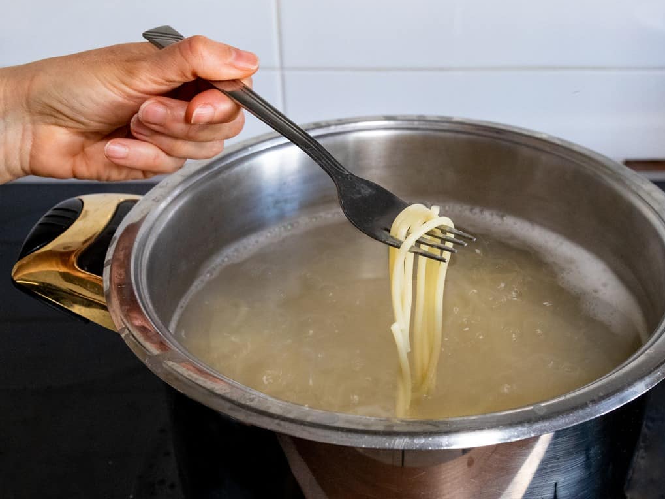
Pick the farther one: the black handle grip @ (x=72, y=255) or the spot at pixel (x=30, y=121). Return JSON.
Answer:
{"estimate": "spot at pixel (x=30, y=121)"}
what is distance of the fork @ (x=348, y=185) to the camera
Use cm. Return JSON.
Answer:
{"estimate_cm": 46.3}
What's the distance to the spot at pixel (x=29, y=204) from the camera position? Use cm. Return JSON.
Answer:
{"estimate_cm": 67.8}
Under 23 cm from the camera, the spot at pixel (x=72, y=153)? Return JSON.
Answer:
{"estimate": false}
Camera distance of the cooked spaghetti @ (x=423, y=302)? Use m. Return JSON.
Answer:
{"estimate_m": 0.486}
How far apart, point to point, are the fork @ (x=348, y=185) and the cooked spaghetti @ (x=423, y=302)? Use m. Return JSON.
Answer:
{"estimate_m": 0.067}
